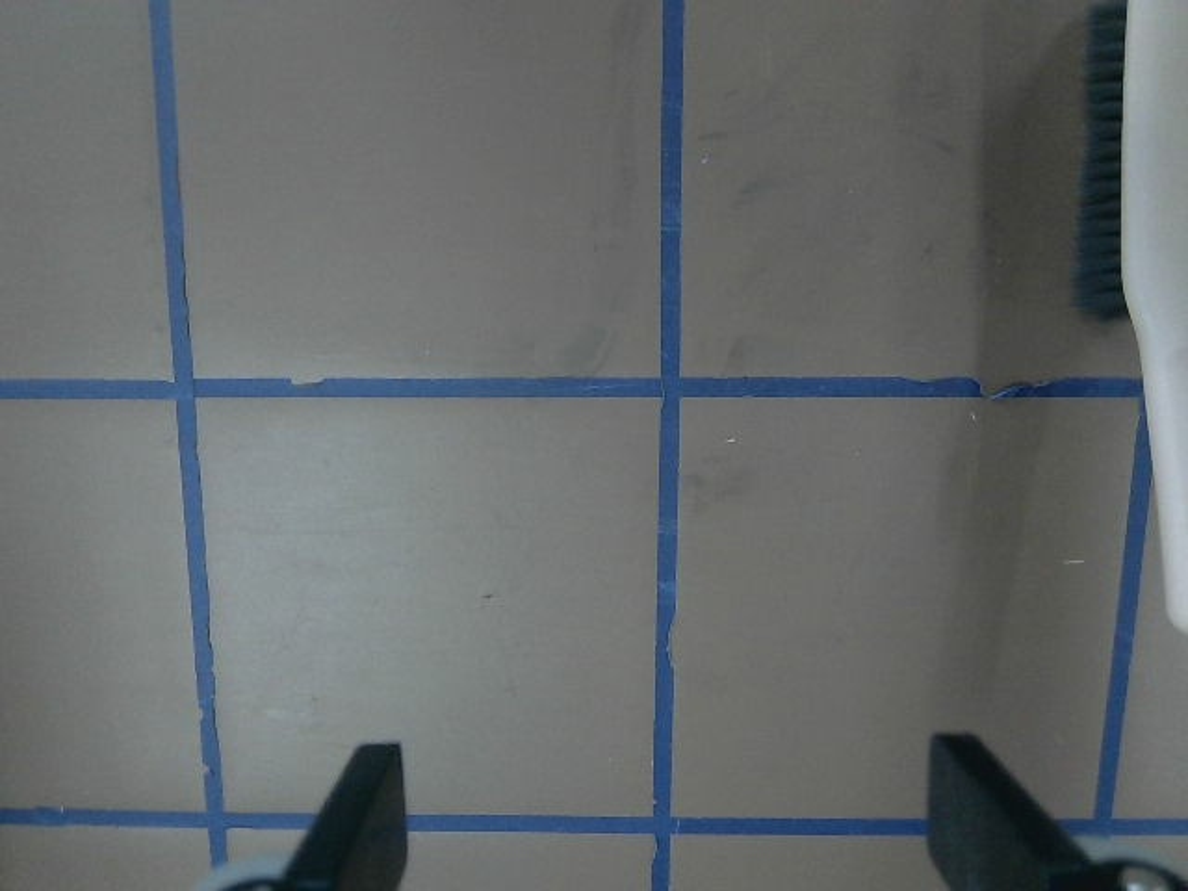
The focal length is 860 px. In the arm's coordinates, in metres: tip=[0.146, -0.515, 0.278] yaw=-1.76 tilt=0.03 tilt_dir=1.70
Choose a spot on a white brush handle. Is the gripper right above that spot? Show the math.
White brush handle: pixel (1140, 245)
Going straight down, the gripper lands at: (637, 503)
Gap right in the image ≈ 0.216 m
Gap up in the image ≈ 0.119 m
Image right, in the arm's axes = (cos(yaw), sin(yaw)) = (cos(-1.76), sin(-1.76)) = (-0.188, -0.982)
Image up, in the arm's axes = (-sin(yaw), cos(yaw)) = (0.982, -0.188)
Move = gap right × image right + gap up × image up = 0.216 × (-0.188, -0.982) + 0.119 × (0.982, -0.188) = (0.076, -0.234) m
New position = tip + move = (0.146, -0.515) + (0.076, -0.234) = (0.222, -0.749) m
Distance to move = √(0.076² + (-0.234)²) = 0.246 m
Lined up (within 0.02 m)? 0.246 ≥ 0.02, so no
